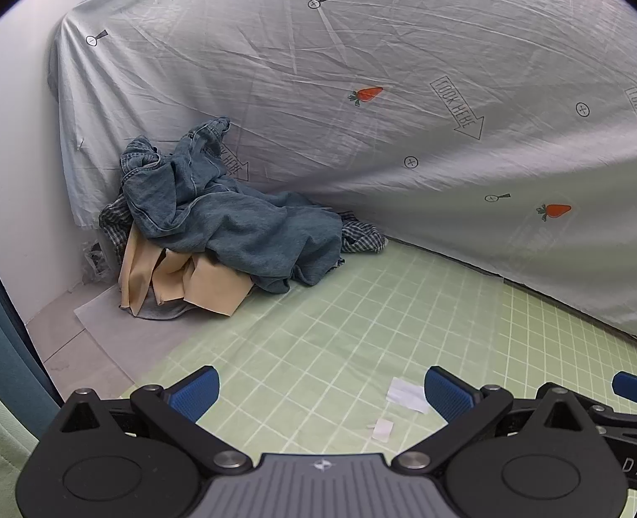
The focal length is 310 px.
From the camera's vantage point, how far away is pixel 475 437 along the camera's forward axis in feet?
0.20

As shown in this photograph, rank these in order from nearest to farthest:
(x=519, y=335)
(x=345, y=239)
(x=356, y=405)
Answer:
(x=356, y=405)
(x=519, y=335)
(x=345, y=239)

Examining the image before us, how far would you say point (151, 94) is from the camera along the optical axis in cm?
50.9

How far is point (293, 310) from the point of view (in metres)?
0.50

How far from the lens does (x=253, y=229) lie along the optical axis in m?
0.51

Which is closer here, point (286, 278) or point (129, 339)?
point (129, 339)

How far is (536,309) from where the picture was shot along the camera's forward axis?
20.48 inches

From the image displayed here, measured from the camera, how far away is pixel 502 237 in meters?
0.57

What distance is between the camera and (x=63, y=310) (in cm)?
45.0

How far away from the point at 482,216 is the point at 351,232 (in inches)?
11.15

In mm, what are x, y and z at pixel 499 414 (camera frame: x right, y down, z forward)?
(51, 42, 67)

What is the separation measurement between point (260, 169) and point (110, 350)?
507 millimetres

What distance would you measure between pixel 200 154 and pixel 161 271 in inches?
9.69

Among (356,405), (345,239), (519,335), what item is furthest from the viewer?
(345,239)

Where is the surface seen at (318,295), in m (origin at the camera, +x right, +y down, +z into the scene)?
(0.000, 0.063, 0.533)

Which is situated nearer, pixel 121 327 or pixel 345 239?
pixel 121 327

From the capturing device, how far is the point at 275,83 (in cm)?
60.5

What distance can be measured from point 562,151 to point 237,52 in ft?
2.27

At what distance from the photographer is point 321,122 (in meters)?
0.63

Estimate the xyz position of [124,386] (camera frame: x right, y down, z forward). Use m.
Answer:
(-0.270, 0.169, 0.340)

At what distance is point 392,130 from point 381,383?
0.48 meters

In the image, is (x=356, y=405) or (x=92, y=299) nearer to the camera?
(x=356, y=405)

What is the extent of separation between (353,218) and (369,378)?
420 millimetres
